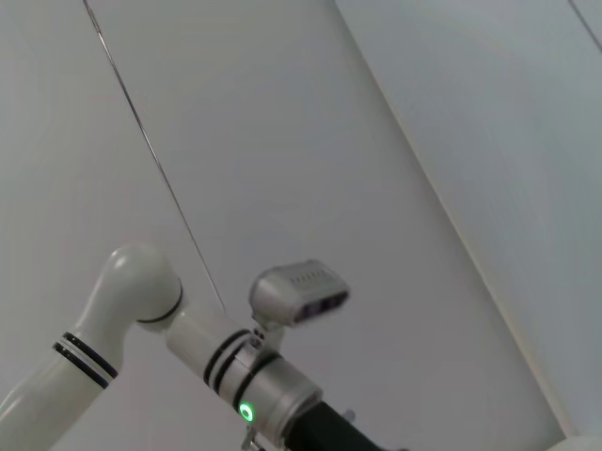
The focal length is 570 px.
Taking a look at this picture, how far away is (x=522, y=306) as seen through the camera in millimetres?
838

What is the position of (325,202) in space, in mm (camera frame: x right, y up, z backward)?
(28, 37, -870)

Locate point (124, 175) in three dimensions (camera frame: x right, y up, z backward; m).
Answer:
(-0.267, 0.076, -0.837)

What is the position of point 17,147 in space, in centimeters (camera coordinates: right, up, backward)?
(-41.7, 11.5, -82.8)

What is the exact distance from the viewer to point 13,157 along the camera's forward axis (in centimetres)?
82.4

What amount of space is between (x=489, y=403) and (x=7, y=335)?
678 mm

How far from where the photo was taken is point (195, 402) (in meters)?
0.782

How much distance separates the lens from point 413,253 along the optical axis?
871 millimetres

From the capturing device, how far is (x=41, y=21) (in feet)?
2.863

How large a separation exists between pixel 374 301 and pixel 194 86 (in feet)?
1.403

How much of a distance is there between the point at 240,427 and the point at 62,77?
574 millimetres

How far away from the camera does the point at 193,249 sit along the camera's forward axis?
82.6 centimetres

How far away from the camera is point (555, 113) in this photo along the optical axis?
703mm

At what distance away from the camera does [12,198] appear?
2.660ft

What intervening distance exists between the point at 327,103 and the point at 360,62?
0.295ft

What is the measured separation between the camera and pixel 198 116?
34.32 inches

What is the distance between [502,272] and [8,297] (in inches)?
27.45

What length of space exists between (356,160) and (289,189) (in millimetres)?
118
